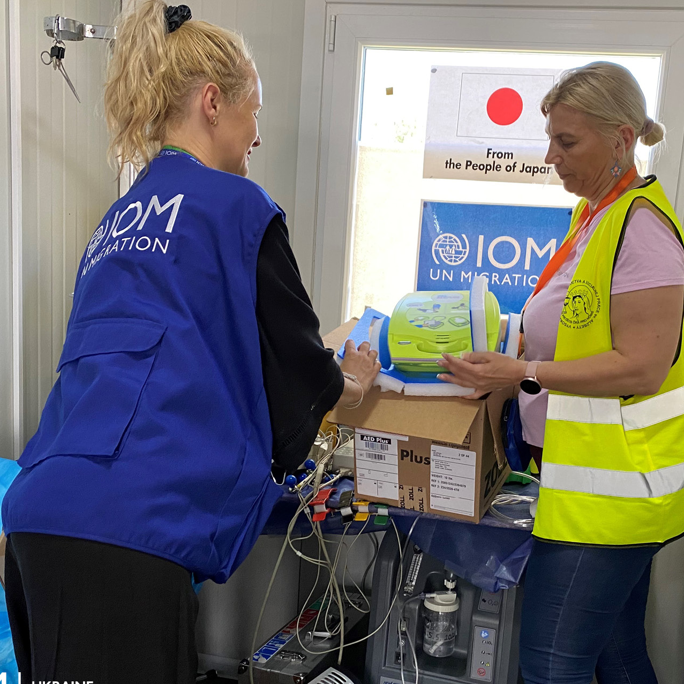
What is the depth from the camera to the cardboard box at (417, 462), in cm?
156.2
